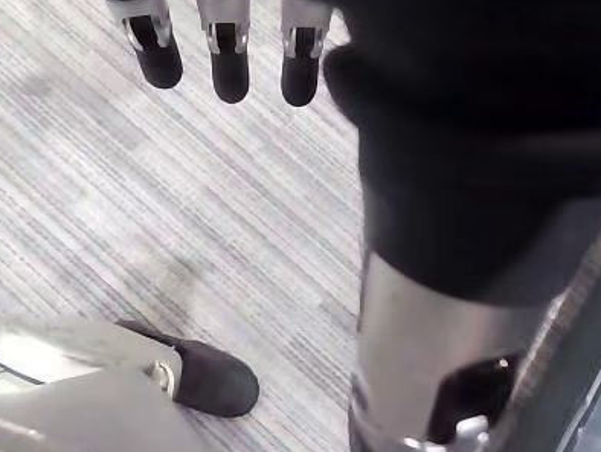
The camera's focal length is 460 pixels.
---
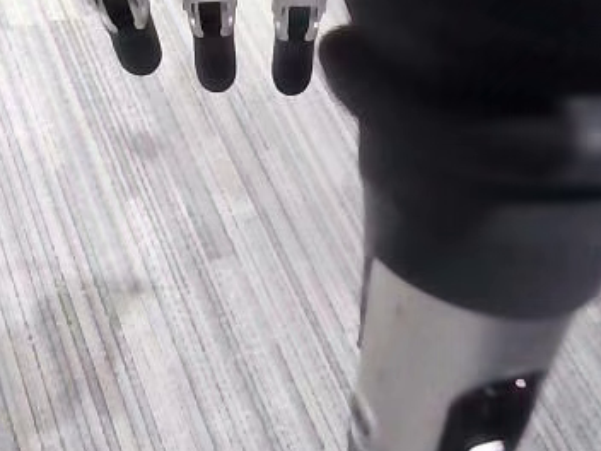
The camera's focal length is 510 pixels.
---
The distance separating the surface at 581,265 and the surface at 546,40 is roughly 1.4 inches.
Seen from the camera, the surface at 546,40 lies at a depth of 2.3 inches.
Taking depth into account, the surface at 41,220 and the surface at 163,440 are 9.6 inches apart.
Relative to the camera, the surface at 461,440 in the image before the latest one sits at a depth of 4.3 inches.
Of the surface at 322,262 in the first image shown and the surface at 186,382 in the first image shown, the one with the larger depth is the surface at 322,262 in the first image shown.
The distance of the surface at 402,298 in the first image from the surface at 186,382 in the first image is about 17.7 inches.
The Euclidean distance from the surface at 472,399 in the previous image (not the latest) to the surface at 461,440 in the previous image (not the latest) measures 0.6 inches.
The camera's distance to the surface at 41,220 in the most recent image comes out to 20.3 inches.
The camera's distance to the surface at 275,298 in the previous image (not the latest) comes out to 22.8 inches.
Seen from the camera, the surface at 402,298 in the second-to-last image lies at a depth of 3.5 inches.
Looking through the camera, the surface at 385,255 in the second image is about 3.4 inches away.
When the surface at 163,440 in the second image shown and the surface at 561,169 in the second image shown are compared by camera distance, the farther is the surface at 163,440 in the second image shown.
